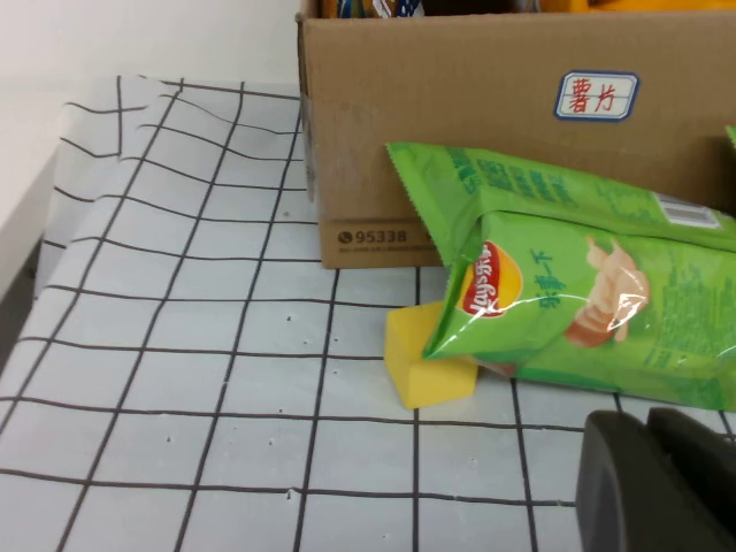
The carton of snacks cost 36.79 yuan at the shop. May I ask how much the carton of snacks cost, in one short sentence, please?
The carton of snacks cost 36.79 yuan.
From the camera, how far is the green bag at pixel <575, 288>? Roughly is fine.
29cm
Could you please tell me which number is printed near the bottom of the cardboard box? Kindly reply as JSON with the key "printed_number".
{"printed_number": "95338"}
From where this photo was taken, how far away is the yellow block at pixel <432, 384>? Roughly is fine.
33cm
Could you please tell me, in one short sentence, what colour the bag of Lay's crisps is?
The bag of Lay's crisps is green.
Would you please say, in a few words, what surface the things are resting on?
A white cloth with dark grid lines
